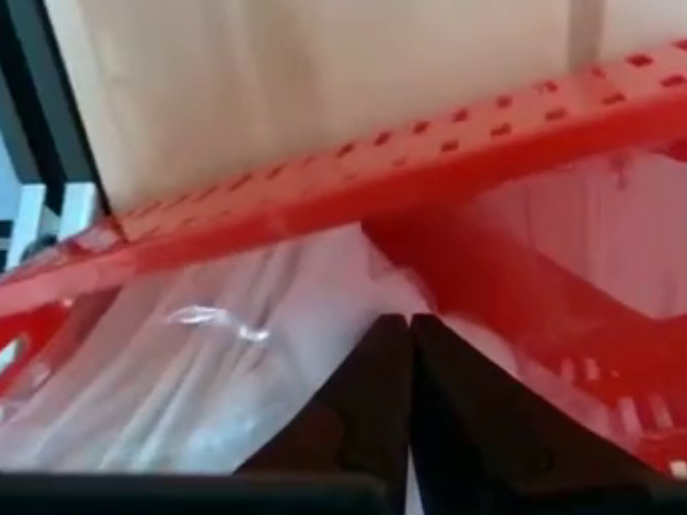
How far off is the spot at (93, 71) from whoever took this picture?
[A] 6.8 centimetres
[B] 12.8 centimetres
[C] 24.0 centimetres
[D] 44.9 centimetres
[B] 12.8 centimetres
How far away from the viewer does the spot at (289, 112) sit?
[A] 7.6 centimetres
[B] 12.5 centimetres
[B] 12.5 centimetres
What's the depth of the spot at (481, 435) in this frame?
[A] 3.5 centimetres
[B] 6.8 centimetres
[B] 6.8 centimetres
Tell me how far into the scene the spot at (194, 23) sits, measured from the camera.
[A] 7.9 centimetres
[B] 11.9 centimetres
[B] 11.9 centimetres
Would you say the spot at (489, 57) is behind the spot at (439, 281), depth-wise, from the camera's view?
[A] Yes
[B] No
[B] No
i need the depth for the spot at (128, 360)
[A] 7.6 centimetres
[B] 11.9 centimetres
[B] 11.9 centimetres
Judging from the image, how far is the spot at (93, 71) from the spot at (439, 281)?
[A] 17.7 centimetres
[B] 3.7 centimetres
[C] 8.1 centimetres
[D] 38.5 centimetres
[C] 8.1 centimetres
